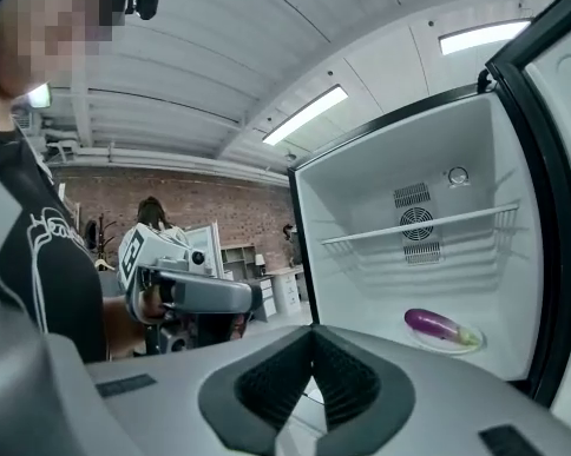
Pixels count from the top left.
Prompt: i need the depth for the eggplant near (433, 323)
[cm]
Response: Roughly 25.1 cm

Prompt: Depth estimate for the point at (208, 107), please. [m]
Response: Roughly 1.970 m

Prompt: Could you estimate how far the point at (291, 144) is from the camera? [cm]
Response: Roughly 308.5 cm

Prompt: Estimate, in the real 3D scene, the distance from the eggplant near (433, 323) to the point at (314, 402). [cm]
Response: Roughly 29.4 cm

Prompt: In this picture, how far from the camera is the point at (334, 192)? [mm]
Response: Roughly 430 mm

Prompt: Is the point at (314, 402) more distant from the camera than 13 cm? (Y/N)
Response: Y

